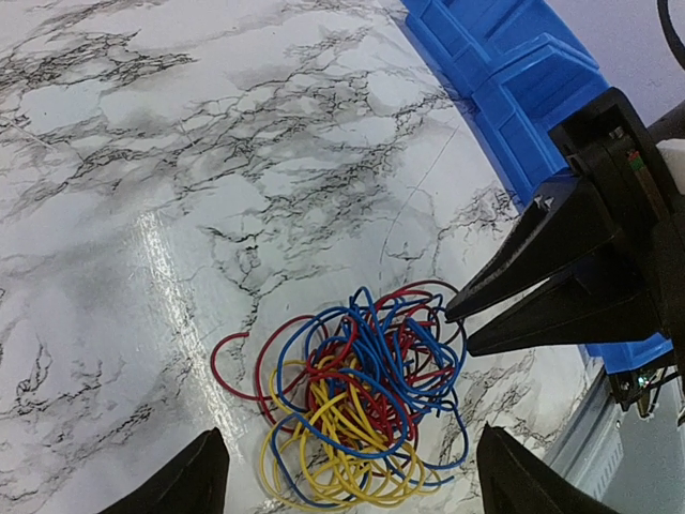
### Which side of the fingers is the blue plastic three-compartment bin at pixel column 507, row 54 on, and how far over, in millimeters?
146 mm right, more or less.

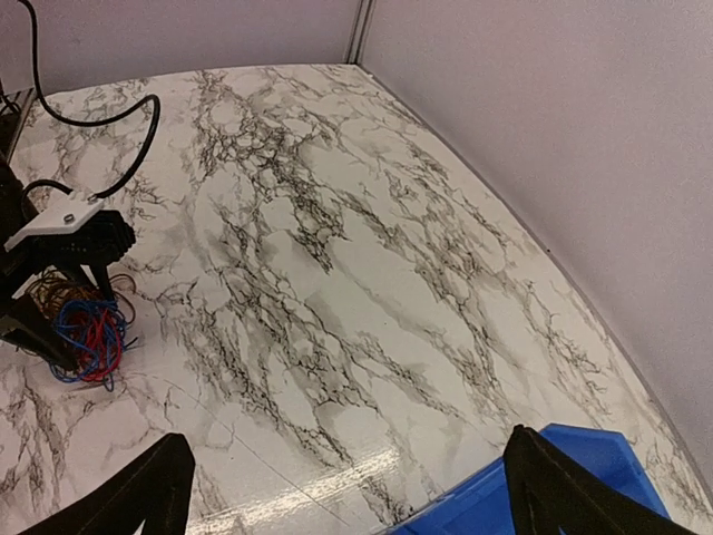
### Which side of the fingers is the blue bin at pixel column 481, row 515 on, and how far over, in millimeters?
110 mm right, more or less.

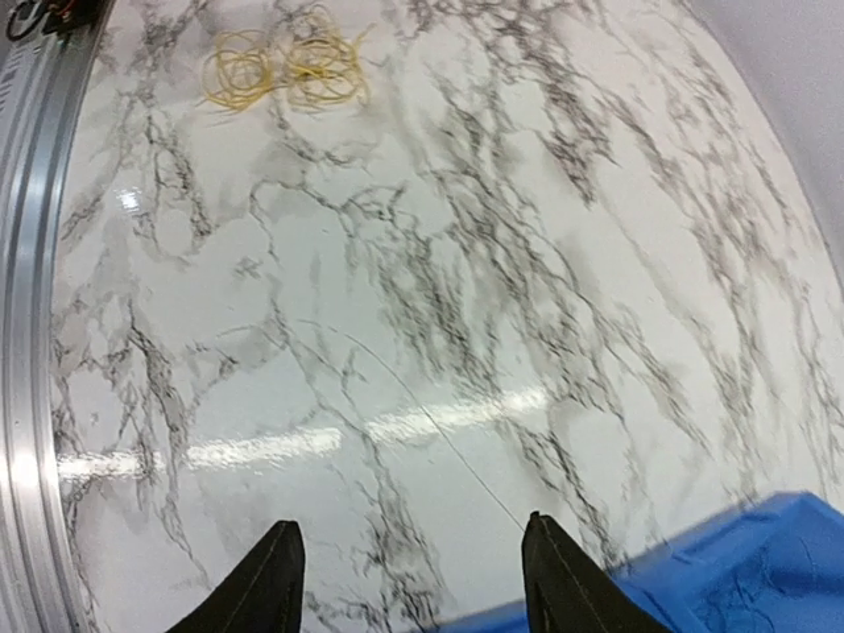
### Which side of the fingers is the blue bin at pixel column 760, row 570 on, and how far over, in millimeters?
256 mm right, more or less.

